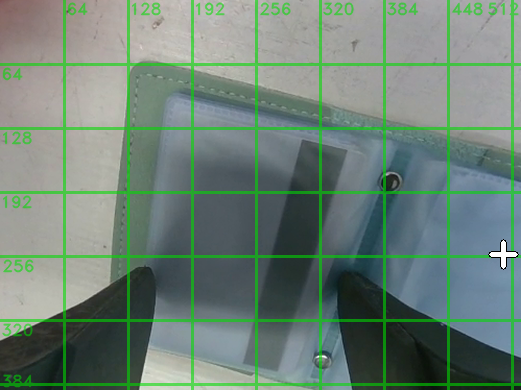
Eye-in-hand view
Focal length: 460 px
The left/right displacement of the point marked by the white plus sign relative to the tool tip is 8.0 cm to the right.
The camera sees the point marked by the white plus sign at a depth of 13.9 cm.
